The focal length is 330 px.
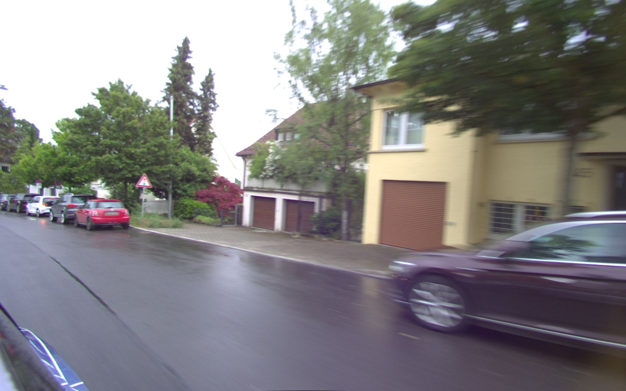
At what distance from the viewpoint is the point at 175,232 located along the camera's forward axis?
1454cm

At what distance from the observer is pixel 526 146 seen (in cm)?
950

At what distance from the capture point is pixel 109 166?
18.7 metres

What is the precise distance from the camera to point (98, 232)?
14.5m

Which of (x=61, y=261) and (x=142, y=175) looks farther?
(x=142, y=175)

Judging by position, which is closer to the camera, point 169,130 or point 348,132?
point 348,132

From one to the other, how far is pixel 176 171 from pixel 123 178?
3907 mm

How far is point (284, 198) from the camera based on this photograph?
59.3 feet

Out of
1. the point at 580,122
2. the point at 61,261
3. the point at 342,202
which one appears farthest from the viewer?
the point at 342,202

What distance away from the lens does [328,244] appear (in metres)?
12.1

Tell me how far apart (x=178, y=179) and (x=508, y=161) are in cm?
1927

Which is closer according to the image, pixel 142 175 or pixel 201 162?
pixel 142 175

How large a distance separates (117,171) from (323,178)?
12.8 m

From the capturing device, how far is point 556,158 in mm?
9004

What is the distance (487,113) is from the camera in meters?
6.57

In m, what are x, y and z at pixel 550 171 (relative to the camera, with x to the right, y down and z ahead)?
(6.77, -0.62, 9.08)

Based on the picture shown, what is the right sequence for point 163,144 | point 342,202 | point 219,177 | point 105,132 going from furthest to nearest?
point 219,177 → point 163,144 → point 105,132 → point 342,202

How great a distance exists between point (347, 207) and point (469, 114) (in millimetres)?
7929

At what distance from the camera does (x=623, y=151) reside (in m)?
7.38

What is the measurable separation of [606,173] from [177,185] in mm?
22344

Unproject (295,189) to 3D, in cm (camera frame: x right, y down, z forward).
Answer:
(-68, -28, 1753)

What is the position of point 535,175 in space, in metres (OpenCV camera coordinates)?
(6.53, -0.52, 9.35)

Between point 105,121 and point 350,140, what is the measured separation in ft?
45.5
